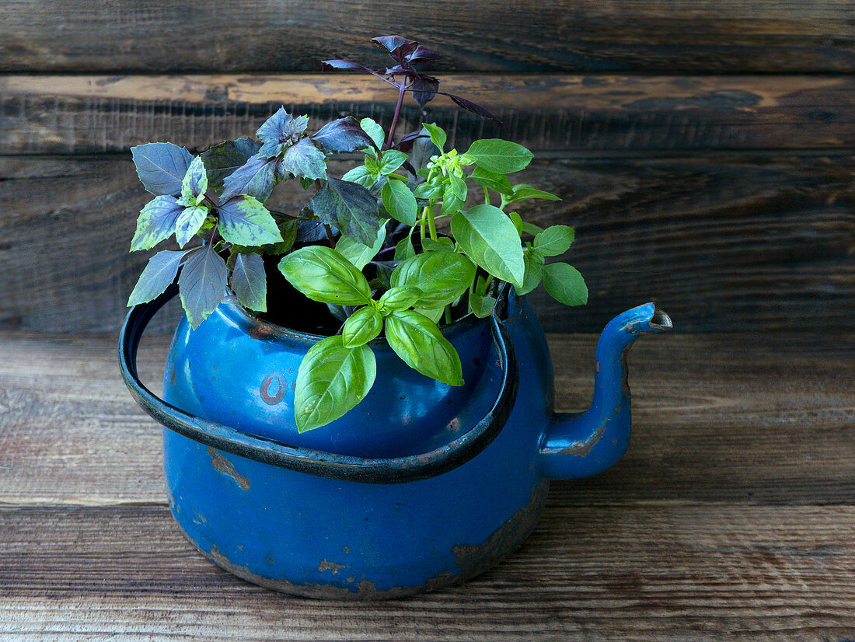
Depth to the metal bail handle at (307, 455), please. Answer in millimetres. Reply in plain English. Answer: The picture puts the metal bail handle at (307, 455) at a depth of 566 mm.
Depth to the kettle spout at (606, 408), please. Answer in millimetres. Reply in plain English. Answer: The picture puts the kettle spout at (606, 408) at a depth of 657 mm.
Depth to the green basil leaf at (332, 382), please. Answer in millimetres. Reply in plain English. Answer: The picture puts the green basil leaf at (332, 382) at a depth of 563 mm.
Depth to the blue enamel kettle at (376, 456), please. Answer in millimetres. Reply in plain English. Answer: The picture puts the blue enamel kettle at (376, 456) at a depth of 594 mm.
